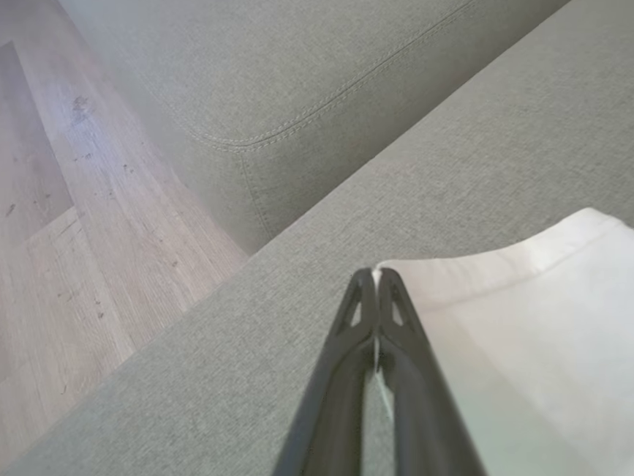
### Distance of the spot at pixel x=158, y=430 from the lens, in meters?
Around 0.181 meters.

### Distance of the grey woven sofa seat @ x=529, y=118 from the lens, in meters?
Around 0.205 meters.

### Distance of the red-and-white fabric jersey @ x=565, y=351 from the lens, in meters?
Around 0.124 meters.

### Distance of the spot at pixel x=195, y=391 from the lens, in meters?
Around 0.185 meters.

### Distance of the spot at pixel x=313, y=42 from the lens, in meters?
Around 0.345 meters.

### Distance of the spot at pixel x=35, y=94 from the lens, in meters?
Around 1.256 meters.

